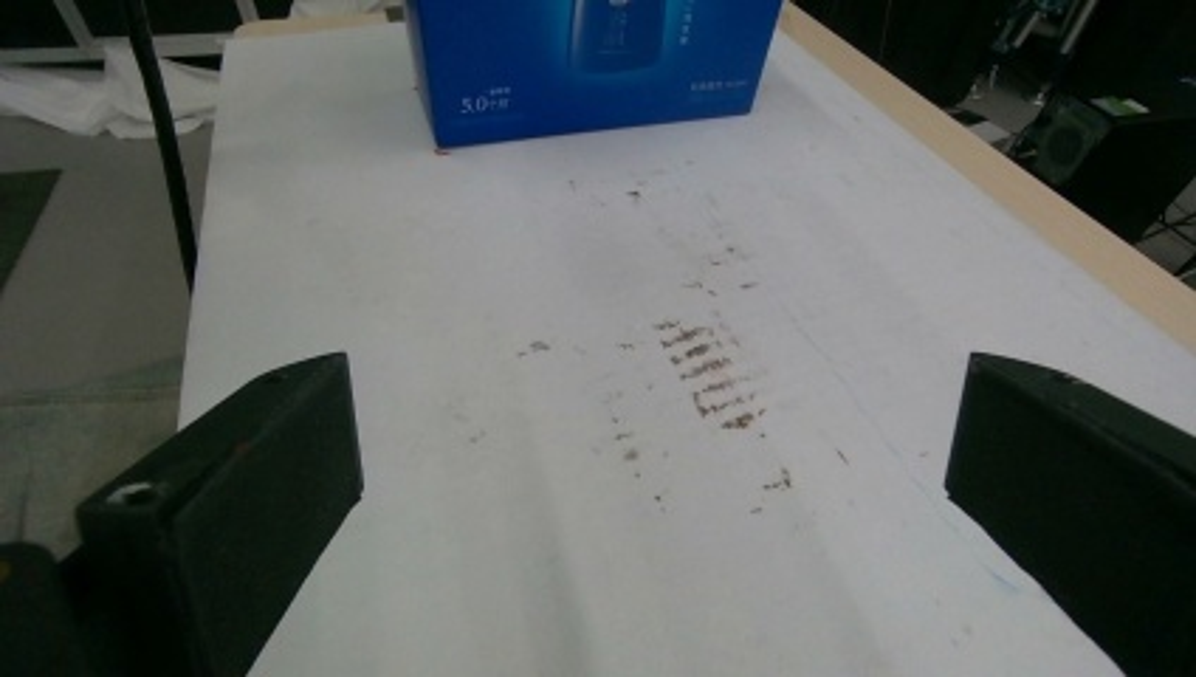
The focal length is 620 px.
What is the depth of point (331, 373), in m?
0.09
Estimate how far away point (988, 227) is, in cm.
40.2
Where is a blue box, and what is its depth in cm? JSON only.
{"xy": [534, 66], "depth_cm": 39.9}
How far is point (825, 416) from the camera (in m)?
0.29
